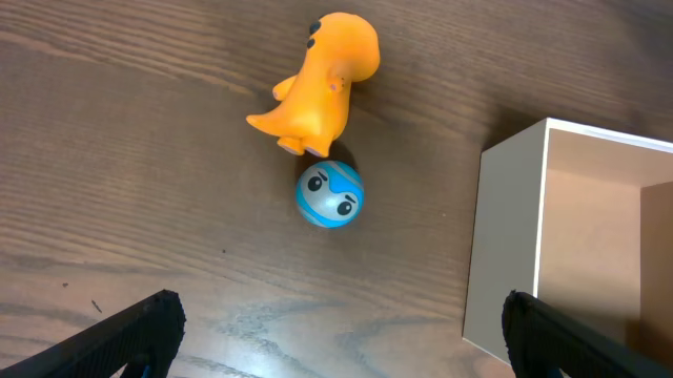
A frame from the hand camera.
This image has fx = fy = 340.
<question>If y increases upward from the bottom of the image, is the y of the blue face ball minus the y of the orange dinosaur toy positive or negative?
A: positive
B: negative</question>
<answer>B</answer>
<question>Which of the blue face ball or the orange dinosaur toy leaves more empty space between itself and the bottom of the image?
A: the orange dinosaur toy
B: the blue face ball</question>
<answer>A</answer>
